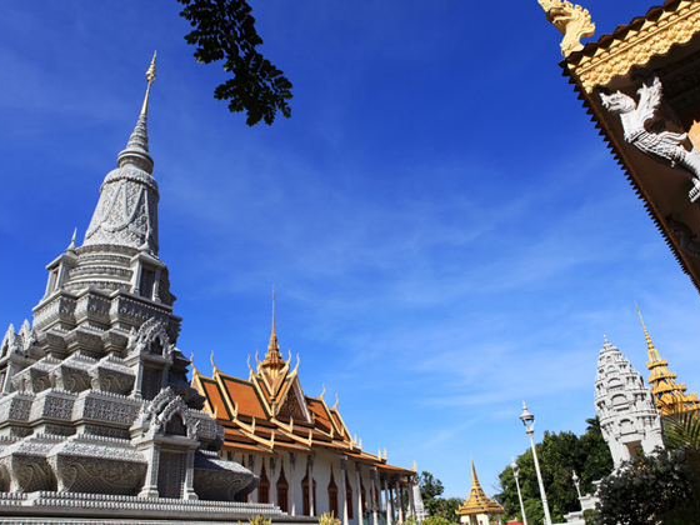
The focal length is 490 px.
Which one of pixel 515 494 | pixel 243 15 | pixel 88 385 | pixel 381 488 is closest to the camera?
pixel 243 15

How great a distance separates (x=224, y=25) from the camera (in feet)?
10.6

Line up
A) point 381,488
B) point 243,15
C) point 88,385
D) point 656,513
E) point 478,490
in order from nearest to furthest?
point 243,15 → point 656,513 → point 88,385 → point 381,488 → point 478,490

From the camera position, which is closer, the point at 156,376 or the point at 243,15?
the point at 243,15

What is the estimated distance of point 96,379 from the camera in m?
10.3

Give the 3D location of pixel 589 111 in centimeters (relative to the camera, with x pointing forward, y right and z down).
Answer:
(528, 251, -159)

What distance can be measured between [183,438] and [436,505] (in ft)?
161

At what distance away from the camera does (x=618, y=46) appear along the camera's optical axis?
441cm

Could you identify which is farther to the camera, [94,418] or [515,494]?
[515,494]

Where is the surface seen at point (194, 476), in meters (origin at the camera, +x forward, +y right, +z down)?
(10.54, -3.35, 4.61)

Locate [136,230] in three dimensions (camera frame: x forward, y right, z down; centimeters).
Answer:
(1358, -593, -88)

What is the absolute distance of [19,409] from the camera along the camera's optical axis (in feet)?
31.2

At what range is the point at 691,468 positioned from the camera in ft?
11.9

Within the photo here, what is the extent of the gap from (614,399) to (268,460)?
46.3ft

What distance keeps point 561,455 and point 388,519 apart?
17696mm

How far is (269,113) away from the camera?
3.52 m

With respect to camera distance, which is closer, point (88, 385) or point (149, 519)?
point (149, 519)

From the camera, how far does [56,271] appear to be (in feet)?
41.9

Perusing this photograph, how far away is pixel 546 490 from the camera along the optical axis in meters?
36.0

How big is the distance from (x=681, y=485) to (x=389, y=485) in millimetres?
23223

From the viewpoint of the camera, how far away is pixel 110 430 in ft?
32.0

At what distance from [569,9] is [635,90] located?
113 centimetres

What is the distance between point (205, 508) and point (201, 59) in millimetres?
9214
